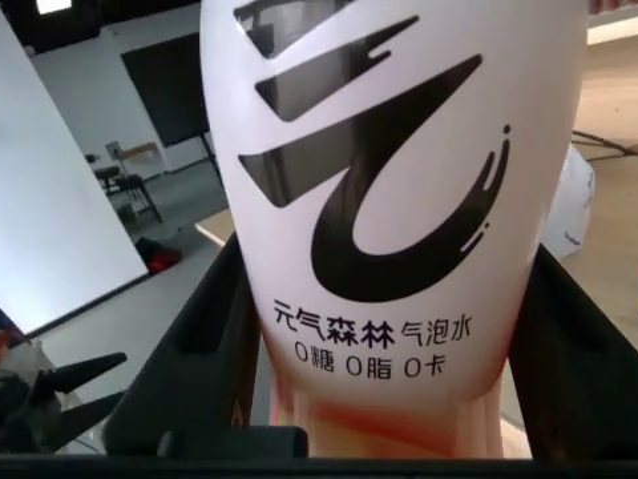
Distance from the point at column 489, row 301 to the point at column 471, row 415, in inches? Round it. 1
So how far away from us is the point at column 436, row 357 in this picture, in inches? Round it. 3
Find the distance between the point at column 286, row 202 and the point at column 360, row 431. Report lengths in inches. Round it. 2
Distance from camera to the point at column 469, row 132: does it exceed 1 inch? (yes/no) yes
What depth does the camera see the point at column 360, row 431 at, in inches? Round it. 3
